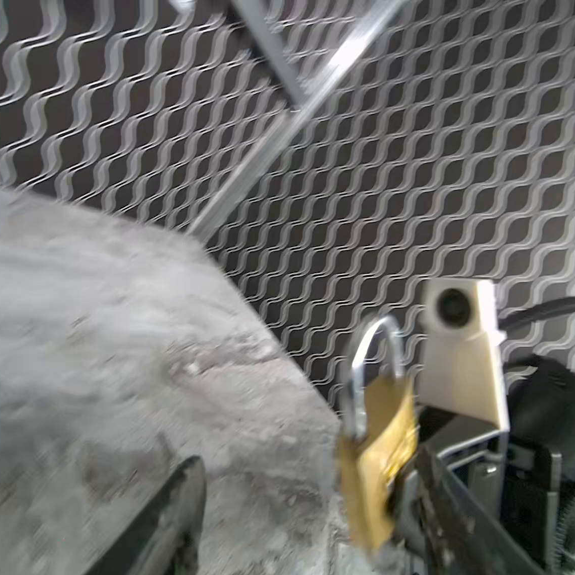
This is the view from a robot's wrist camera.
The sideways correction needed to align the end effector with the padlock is 0.023 m to the right.
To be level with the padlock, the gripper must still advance 0.019 m.
